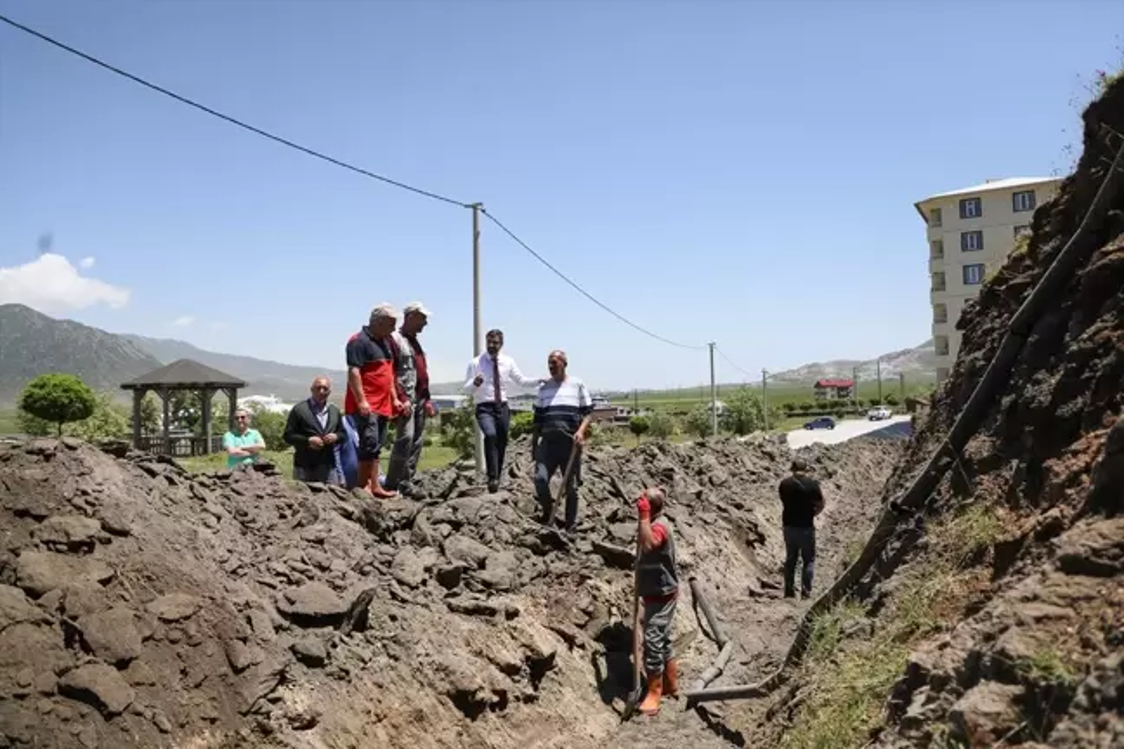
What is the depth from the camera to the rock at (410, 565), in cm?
700.0
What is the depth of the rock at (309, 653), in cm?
555.1
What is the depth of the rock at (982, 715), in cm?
294.9
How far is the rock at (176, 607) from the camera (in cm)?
526.6
